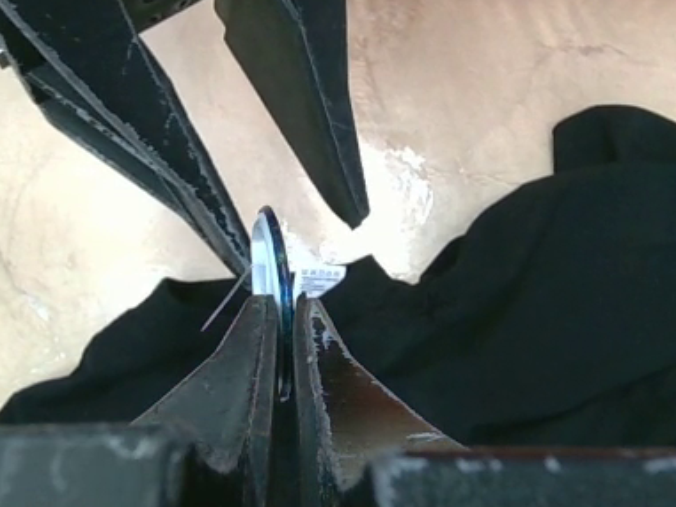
### Compute the depth of the brooch at pixel (x=272, y=257) in camera coordinates.
The camera is 0.151 metres from the brooch at pixel (x=272, y=257).

### Depth estimate for the surface at (x=103, y=353), please.
Approximately 0.350 metres.

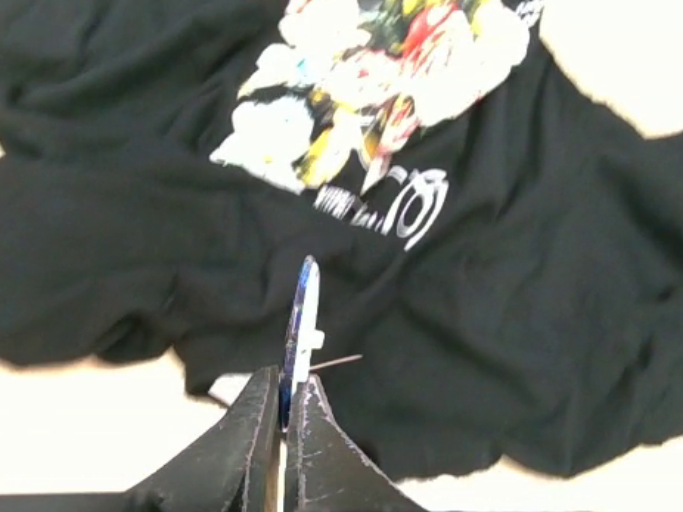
### Compute the depth of the tiny blue brooch at pixel (x=304, y=317) in camera coordinates.
The camera is 0.147 metres from the tiny blue brooch at pixel (x=304, y=317).

### Depth estimate for the surface at (x=9, y=114), please.
Approximately 0.318 metres.

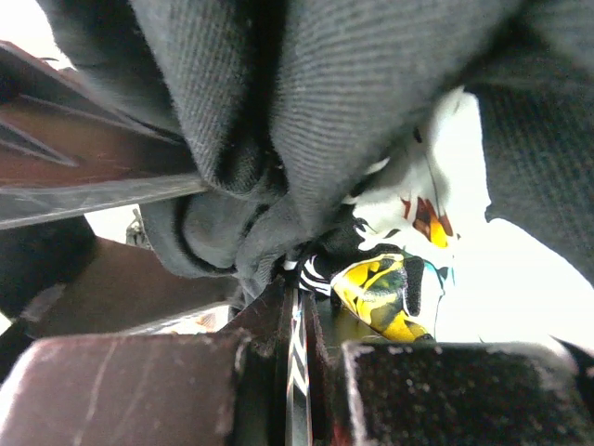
### Compute the depth of the surface at (x=222, y=177) in camera coordinates.
The camera is 0.082 metres from the surface at (x=222, y=177).

### Depth estimate for the surface at (x=83, y=171), please.
Approximately 0.095 metres.

